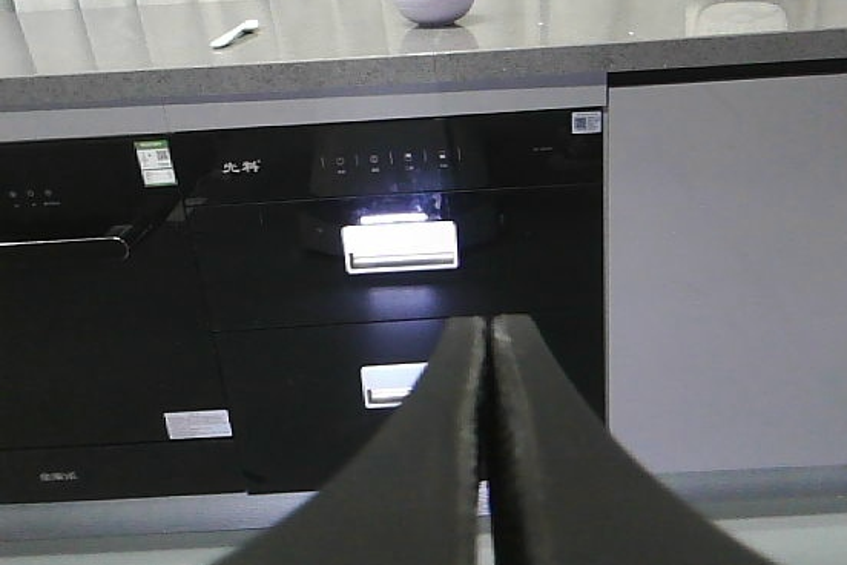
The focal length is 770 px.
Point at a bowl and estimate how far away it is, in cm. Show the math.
Pixel: (427, 0)
Endpoints: (395, 2), (471, 2)
Span in the image = 471 - 395 = 76 px
Real span ≈ 11.2 cm
Depth = focal length · real span / span in the image = 770 · 11.2 / 76 = 113.5 cm
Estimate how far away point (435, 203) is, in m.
1.083
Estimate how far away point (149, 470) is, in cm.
126.0
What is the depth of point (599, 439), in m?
0.085
